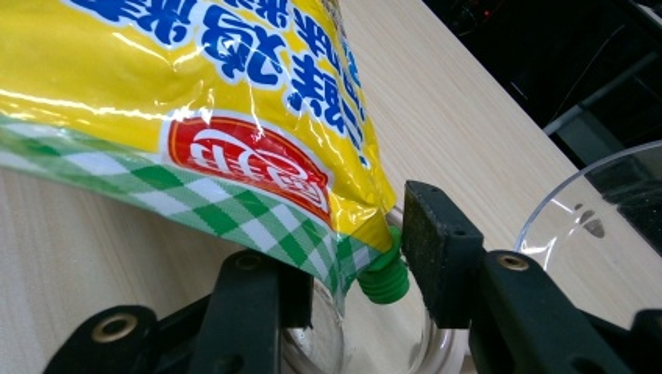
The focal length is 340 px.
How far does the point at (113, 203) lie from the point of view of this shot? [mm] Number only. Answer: 178
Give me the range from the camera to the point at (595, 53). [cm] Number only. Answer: 145.0
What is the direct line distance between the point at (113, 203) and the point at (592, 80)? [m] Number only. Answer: 1.871
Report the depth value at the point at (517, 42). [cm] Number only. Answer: 157.4
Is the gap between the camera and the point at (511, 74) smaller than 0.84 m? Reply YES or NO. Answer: NO
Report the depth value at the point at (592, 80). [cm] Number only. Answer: 147.4
